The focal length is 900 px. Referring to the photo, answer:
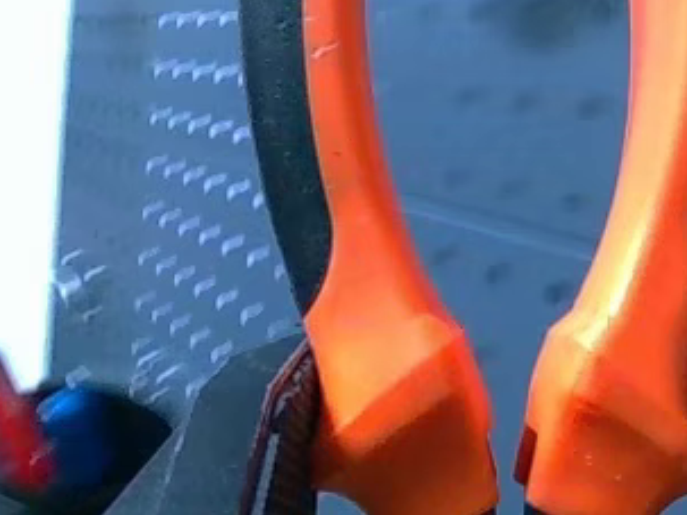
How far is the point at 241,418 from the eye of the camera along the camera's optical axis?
7.9cm

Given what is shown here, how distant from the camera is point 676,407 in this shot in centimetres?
8.4

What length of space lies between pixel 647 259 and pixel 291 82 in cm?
3.8

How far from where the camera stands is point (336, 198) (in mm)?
86

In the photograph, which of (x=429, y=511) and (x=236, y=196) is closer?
(x=429, y=511)

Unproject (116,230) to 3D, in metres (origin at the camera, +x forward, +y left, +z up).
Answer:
(0.546, 0.133, 0.016)

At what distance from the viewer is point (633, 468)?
8.5cm

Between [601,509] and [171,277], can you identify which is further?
[171,277]

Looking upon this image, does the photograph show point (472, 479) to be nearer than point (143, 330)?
Yes

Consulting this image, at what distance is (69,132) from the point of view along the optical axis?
2.027ft

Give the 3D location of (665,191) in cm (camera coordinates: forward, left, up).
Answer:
(8.6, -3.2, 0.7)

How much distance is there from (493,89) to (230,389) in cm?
19.8

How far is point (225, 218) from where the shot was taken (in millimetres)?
423

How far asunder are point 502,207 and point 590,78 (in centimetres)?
4.8

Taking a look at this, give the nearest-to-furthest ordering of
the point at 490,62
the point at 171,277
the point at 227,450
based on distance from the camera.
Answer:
the point at 227,450 < the point at 490,62 < the point at 171,277

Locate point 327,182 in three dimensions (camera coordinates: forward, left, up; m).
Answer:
(0.086, 0.001, 0.007)

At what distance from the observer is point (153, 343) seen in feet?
1.645

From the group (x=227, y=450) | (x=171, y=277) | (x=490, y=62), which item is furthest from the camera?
(x=171, y=277)

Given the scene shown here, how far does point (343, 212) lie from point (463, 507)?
0.103ft

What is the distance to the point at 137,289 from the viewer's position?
52.0 centimetres

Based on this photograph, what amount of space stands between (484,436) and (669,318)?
2.1cm

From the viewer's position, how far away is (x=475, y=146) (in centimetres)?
27.1

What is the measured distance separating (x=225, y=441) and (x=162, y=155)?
16.66 inches
